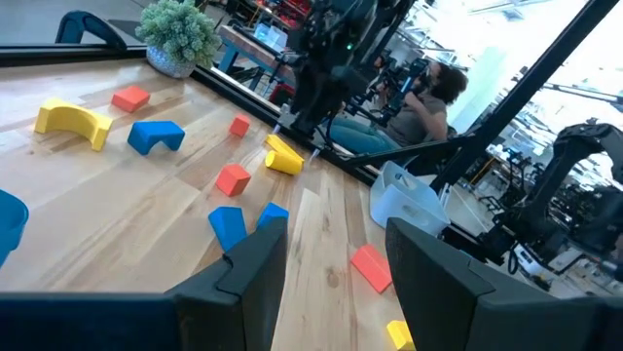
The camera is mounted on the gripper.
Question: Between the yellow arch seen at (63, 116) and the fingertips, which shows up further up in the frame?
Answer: The yellow arch seen at (63, 116)

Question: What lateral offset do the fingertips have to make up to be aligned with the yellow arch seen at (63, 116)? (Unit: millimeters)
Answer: Left by 281 millimeters

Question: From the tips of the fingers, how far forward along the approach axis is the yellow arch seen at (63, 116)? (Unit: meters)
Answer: 0.242 meters

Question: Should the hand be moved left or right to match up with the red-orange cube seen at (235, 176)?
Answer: Left

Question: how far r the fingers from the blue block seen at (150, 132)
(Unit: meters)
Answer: 0.355 meters

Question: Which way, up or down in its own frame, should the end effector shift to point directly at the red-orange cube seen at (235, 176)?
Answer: Down

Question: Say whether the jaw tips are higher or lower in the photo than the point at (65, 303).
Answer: Higher

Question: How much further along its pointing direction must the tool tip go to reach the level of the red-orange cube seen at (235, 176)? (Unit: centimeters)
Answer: 29.3 centimeters

